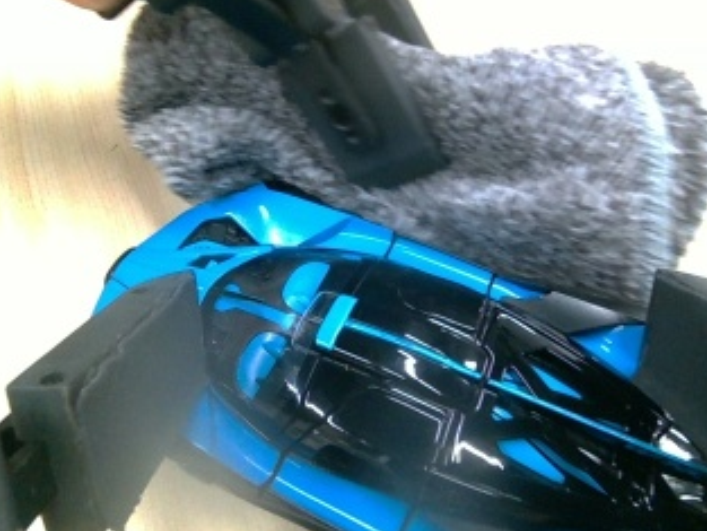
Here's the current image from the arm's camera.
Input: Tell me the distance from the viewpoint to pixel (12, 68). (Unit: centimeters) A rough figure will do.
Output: 19 cm
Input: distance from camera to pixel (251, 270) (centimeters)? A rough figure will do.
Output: 10 cm
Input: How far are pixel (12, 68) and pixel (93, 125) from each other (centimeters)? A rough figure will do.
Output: 5 cm
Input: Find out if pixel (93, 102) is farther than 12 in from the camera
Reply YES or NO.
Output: NO
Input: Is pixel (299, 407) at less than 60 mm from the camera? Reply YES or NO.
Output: NO
